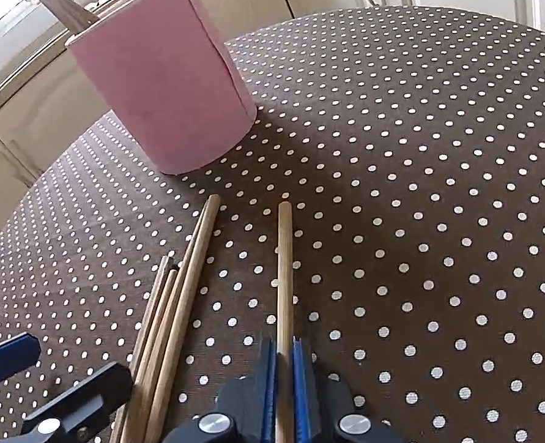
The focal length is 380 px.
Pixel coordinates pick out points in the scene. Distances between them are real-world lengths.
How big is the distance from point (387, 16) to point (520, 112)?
18.0 centimetres

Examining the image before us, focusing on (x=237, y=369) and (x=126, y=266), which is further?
(x=126, y=266)

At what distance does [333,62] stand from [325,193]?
0.138 metres

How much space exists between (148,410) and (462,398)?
11.7 cm

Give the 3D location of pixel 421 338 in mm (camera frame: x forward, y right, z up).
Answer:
(117, 51, -39)

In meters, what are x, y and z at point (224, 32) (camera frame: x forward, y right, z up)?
(0.962, -0.137, 0.532)

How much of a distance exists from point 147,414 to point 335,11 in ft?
1.216

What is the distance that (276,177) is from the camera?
199 mm

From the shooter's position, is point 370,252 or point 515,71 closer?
point 370,252

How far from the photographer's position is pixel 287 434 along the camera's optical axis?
108 millimetres

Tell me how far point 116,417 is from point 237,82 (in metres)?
0.197

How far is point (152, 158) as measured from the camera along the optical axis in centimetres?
24.0

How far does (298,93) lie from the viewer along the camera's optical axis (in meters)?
0.248

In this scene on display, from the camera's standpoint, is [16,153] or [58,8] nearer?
[58,8]

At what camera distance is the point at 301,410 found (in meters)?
0.083

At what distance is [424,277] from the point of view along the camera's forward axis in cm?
13.1

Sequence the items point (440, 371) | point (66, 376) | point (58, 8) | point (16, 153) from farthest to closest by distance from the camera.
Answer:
point (16, 153), point (58, 8), point (66, 376), point (440, 371)

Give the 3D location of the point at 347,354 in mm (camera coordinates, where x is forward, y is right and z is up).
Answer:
(124, 26, -46)

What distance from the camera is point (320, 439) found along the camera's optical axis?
0.072m

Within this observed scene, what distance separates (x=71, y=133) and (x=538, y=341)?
104.4 cm

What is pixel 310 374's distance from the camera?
3.86 inches

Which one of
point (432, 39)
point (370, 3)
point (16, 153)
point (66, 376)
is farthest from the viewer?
point (16, 153)

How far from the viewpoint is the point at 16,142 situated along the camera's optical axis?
2.660ft
